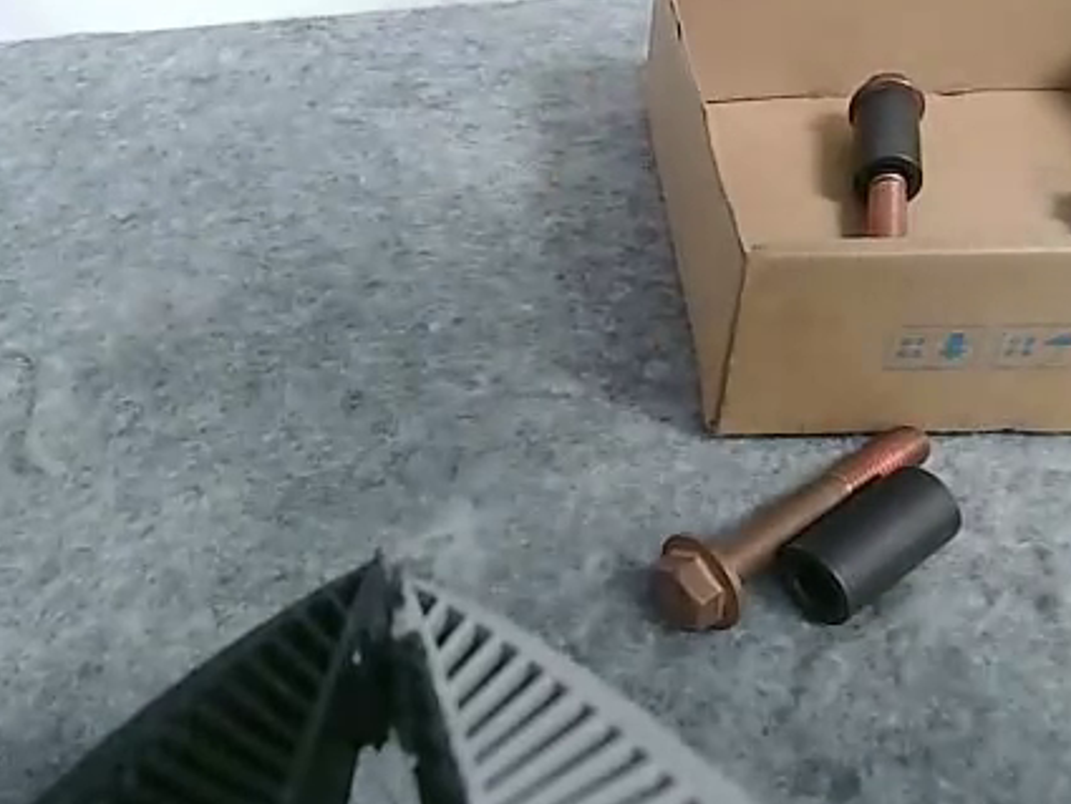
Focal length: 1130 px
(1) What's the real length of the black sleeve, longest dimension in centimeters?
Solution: It measures roughly 3.7 cm.
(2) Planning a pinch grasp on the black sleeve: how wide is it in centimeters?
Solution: Approximately 1.7 cm.
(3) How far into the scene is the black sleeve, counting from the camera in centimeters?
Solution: I'd estimate 21.7 cm.
